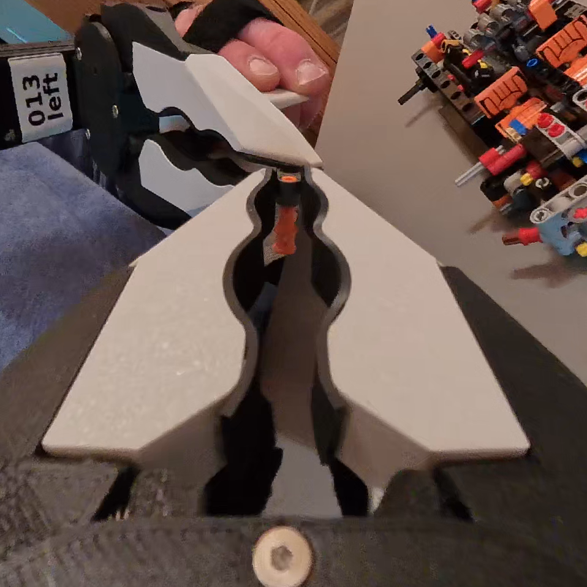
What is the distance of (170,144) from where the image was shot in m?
0.196

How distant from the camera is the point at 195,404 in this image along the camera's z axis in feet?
0.236

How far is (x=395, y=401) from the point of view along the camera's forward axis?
7.3 centimetres

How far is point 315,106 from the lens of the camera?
0.792 feet

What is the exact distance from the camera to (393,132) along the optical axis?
33.2cm

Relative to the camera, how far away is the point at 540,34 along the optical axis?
221 millimetres
